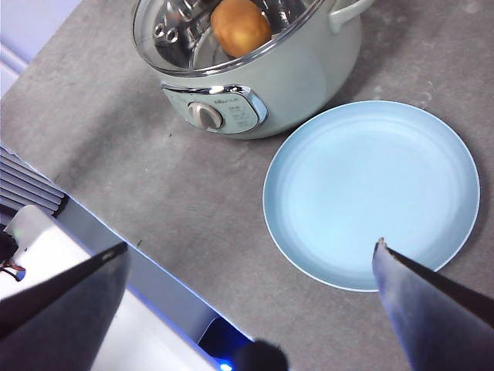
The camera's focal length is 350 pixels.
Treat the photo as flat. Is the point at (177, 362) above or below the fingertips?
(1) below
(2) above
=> (1) below
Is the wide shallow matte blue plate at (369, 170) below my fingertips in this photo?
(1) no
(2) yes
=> (1) no
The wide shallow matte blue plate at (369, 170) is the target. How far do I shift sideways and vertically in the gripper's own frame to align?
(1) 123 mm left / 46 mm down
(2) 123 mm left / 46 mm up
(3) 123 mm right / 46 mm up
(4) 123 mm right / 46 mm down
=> (4) 123 mm right / 46 mm down
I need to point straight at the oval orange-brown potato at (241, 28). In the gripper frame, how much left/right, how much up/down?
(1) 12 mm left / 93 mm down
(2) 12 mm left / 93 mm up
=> (2) 12 mm left / 93 mm up
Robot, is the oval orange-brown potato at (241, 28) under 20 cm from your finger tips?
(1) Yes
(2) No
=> (2) No
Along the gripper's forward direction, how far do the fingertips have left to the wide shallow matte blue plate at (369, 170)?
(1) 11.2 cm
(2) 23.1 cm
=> (2) 23.1 cm
